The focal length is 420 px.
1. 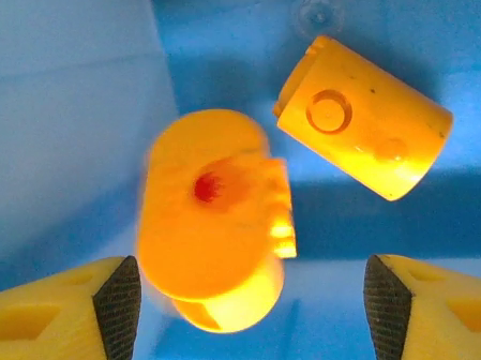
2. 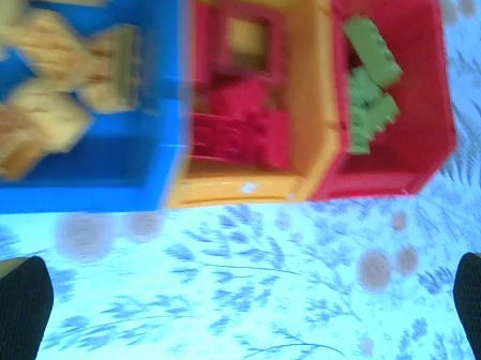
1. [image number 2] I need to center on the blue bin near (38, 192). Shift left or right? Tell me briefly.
Left, I think.
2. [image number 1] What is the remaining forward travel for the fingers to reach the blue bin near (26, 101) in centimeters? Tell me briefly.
2.2 centimetres forward.
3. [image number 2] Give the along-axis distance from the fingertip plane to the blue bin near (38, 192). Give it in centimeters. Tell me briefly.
Approximately 13.0 centimetres.
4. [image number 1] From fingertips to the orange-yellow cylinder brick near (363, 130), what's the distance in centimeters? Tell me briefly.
About 5.3 centimetres straight-line.
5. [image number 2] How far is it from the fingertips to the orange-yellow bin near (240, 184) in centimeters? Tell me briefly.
21.2 centimetres, roughly.
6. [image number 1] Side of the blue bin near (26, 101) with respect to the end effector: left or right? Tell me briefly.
Left!
